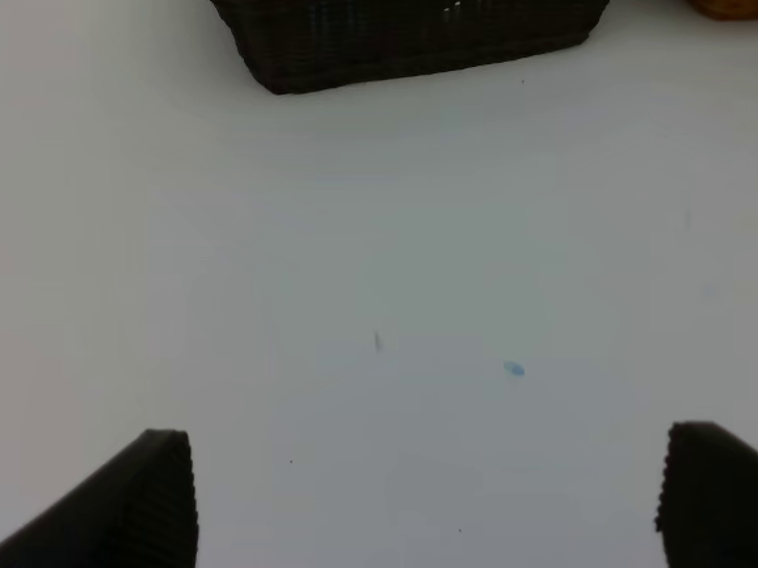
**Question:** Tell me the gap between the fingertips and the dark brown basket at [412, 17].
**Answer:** It's 42.1 centimetres.

